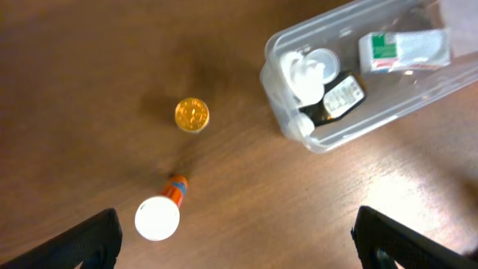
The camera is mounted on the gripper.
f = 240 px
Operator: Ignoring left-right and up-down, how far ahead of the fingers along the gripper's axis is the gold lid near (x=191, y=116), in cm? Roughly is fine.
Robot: 19 cm
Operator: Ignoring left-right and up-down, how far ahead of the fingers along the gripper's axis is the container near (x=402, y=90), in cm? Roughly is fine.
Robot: 29 cm
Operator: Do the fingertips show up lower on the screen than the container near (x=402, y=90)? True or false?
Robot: True
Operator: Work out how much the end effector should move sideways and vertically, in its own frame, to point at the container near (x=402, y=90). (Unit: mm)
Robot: Right: 250 mm, down: 29 mm
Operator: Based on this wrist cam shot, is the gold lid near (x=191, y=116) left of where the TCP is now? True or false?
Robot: True
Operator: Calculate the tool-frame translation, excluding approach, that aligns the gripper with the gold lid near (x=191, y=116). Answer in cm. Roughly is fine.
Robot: Left: 6 cm, down: 3 cm
